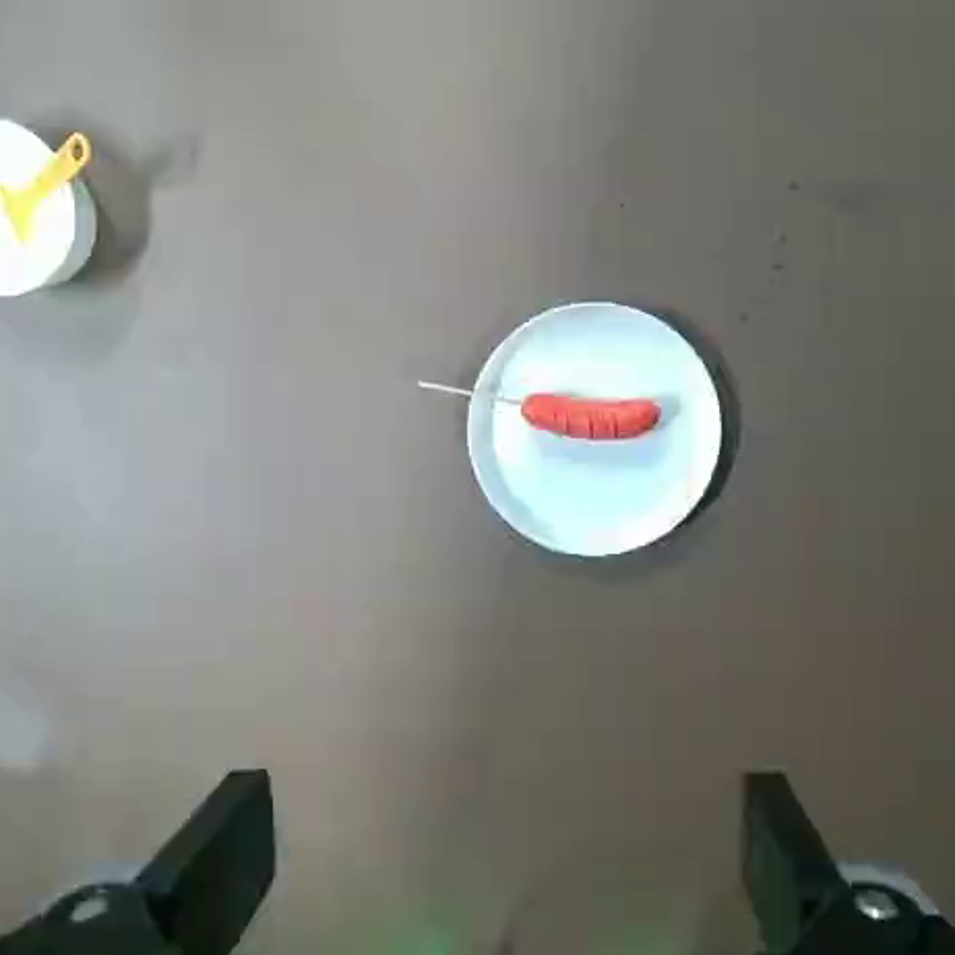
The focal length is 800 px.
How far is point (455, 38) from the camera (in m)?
0.558
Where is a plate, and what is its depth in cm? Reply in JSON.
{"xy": [596, 509], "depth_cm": 60.6}
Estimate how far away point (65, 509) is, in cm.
62.9
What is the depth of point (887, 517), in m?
0.600
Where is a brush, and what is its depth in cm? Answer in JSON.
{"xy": [44, 180], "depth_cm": 54.2}
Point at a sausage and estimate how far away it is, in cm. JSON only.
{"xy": [592, 418], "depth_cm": 56.9}
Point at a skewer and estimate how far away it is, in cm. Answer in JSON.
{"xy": [449, 389], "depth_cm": 59.9}
